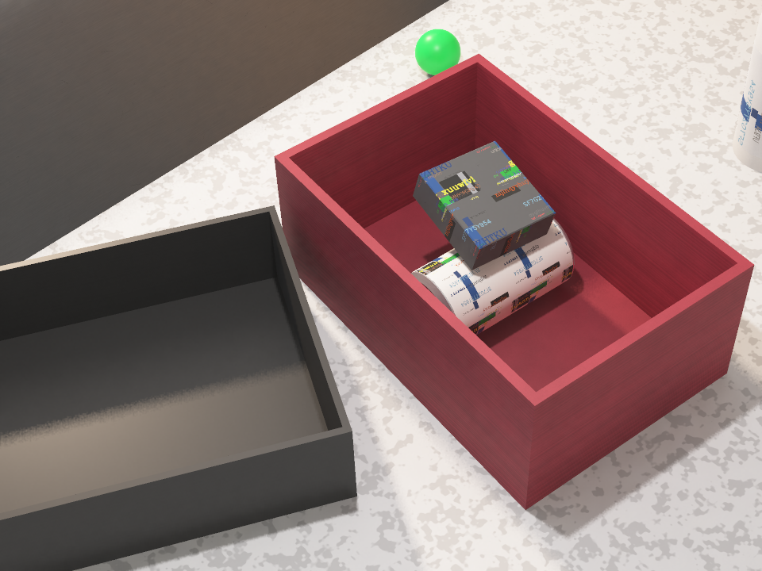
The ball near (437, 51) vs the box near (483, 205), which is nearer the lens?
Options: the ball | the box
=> the box
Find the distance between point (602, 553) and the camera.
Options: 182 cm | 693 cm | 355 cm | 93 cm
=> 93 cm
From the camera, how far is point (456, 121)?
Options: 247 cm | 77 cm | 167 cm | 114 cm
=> 114 cm
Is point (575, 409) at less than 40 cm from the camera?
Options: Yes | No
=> No
